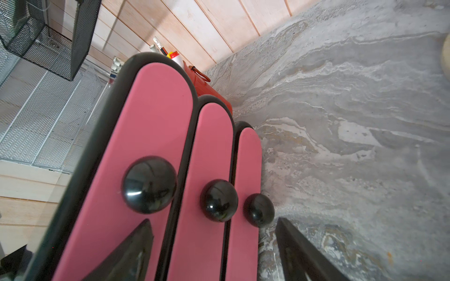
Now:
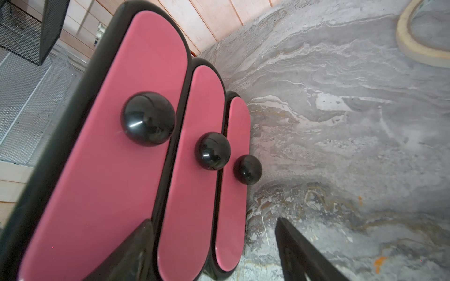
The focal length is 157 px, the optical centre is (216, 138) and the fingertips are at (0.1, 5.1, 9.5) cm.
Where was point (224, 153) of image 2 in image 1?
[231, 203]
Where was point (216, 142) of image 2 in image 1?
[222, 192]
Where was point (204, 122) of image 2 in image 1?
[210, 167]
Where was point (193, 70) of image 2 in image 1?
[199, 111]
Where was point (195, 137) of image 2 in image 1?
[200, 185]
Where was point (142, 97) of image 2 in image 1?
[143, 165]
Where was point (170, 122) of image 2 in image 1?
[171, 185]
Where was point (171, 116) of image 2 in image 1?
[172, 179]
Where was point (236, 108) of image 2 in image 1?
[246, 140]
